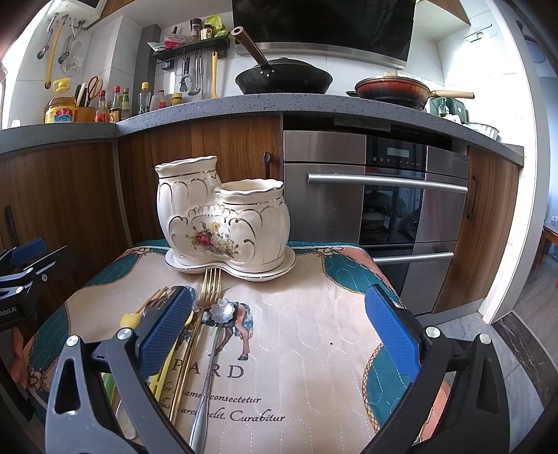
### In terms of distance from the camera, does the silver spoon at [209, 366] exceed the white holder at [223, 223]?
No

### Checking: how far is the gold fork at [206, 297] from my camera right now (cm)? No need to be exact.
Estimated at 24 cm.

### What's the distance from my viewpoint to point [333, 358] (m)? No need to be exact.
The camera is 0.15 m from point [333, 358].

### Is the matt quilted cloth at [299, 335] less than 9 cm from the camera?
No

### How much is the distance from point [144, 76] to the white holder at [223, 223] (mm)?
Just about 1155 mm.

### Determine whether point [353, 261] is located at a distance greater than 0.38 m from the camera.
No

